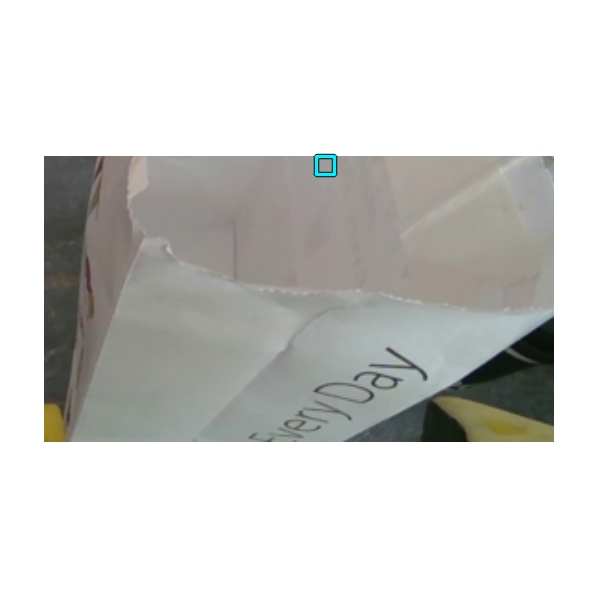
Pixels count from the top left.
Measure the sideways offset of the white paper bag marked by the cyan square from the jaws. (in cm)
Maybe 4.5 cm to the right.
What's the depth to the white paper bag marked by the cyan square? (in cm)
Looks like 30.0 cm.
